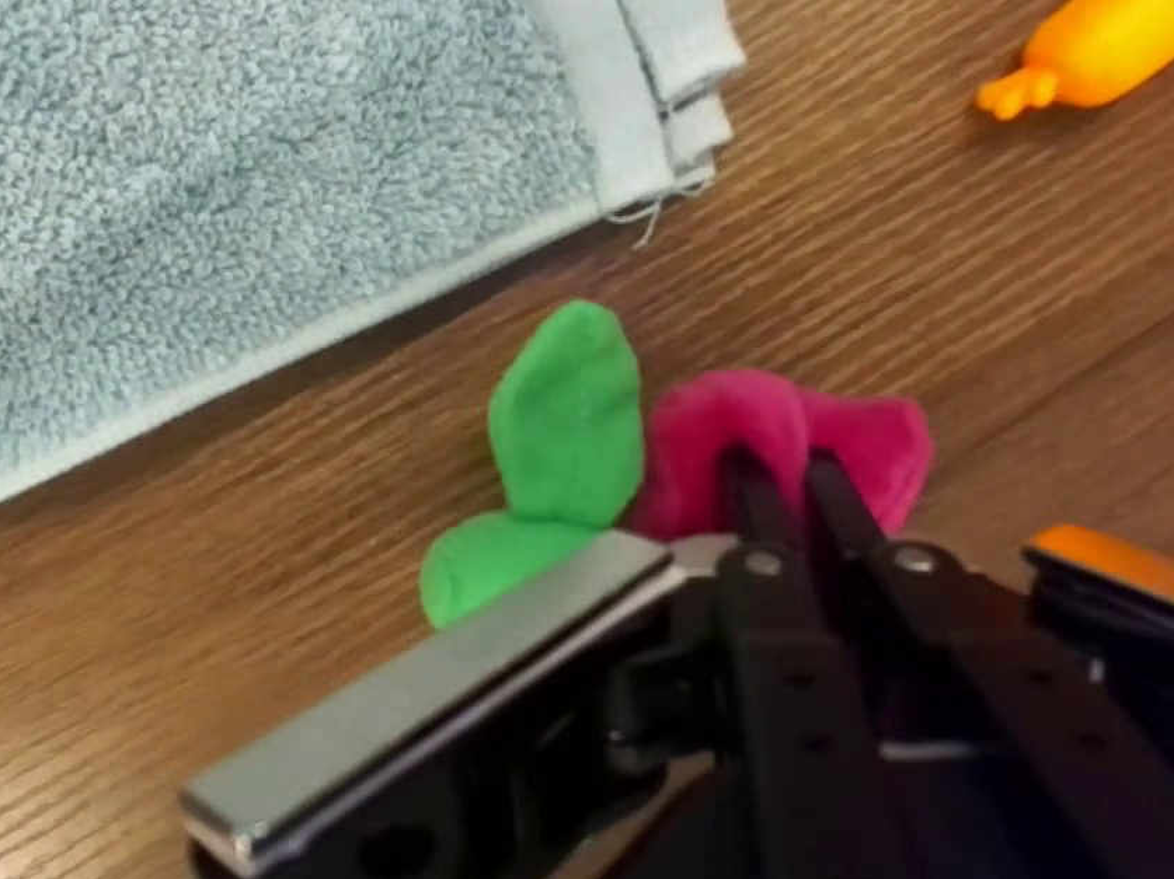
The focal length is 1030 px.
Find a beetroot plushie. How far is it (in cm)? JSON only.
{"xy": [685, 452], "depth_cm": 17.1}
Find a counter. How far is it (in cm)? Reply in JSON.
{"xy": [1146, 318], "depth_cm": 21.1}
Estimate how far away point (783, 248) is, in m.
0.20
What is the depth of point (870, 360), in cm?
20.7
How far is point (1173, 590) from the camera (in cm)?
11.9
